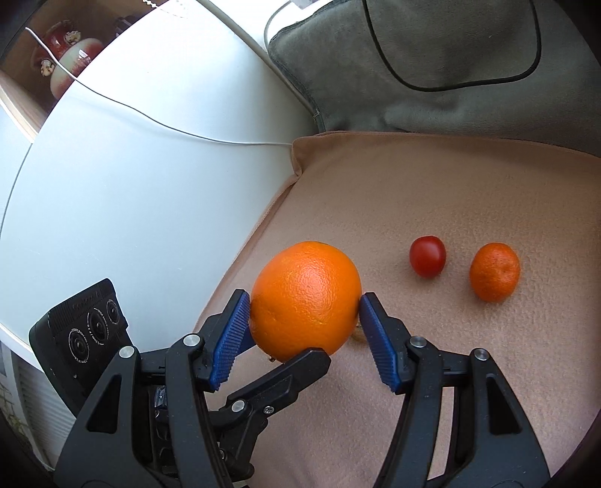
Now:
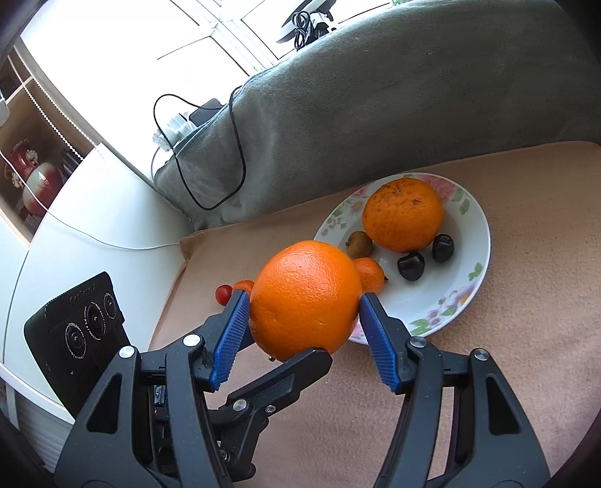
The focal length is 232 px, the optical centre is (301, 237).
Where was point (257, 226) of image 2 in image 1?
[462, 145]
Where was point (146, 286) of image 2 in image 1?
[227, 203]
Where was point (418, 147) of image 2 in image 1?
out of view
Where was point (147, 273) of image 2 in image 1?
[232, 181]
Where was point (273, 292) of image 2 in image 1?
moved
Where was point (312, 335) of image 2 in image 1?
moved
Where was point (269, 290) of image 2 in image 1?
moved
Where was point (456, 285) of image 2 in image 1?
out of view
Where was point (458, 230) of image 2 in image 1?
out of view
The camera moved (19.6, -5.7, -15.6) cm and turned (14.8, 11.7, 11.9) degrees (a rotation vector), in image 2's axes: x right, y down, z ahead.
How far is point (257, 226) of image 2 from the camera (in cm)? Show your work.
In image 1: (462, 145)
Lens distortion: too large to triangulate
Depth by eye ≈ 41.0 cm
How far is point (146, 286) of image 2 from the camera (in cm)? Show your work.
In image 1: (227, 203)
Lens distortion: too large to triangulate
Depth by eye ≈ 44.6 cm
